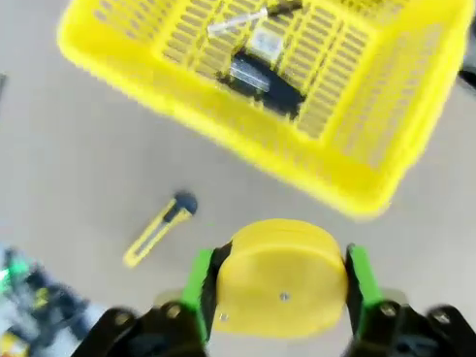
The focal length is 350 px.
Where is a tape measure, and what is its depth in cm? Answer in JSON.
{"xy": [282, 277], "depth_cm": 12.4}
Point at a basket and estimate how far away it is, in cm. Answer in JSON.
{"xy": [374, 178], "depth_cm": 31.9}
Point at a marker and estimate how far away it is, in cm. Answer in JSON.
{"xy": [255, 16], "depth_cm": 44.6}
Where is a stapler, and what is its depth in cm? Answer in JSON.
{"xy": [263, 83], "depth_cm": 45.4}
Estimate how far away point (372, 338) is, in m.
0.08
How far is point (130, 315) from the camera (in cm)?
9.3
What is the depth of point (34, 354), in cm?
61.5
